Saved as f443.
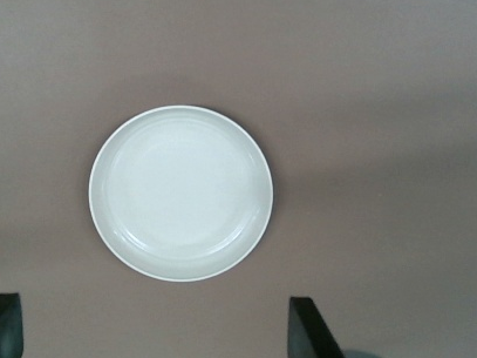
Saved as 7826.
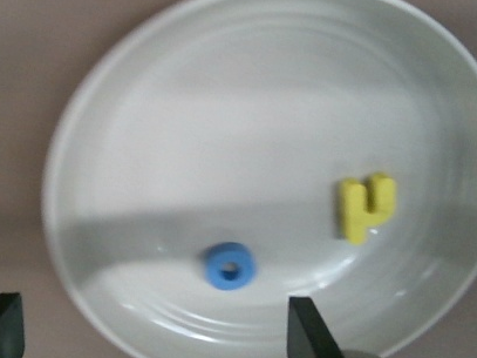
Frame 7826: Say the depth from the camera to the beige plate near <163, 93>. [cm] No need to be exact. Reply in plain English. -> It's about 19 centimeters away.
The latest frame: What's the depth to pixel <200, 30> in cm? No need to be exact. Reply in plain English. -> It's roughly 18 centimeters from the lens.
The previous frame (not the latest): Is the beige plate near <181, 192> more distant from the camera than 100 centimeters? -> no
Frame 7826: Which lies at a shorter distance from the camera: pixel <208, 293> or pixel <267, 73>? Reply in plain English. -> That's pixel <267, 73>.
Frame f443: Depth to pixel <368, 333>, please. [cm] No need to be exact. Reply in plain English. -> Looks like 58 centimeters.
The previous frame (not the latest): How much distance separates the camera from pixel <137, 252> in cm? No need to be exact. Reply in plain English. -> About 52 centimeters.
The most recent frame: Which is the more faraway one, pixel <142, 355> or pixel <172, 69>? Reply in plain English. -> Pixel <142, 355> is the farther one.
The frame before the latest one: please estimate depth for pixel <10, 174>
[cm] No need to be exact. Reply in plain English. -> Its depth is about 49 centimeters.
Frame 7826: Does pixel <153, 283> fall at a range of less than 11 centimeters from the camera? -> no
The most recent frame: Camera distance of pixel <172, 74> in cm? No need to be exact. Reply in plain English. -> I'd say 19 centimeters.
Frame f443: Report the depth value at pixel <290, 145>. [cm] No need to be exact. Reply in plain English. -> Roughly 51 centimeters.
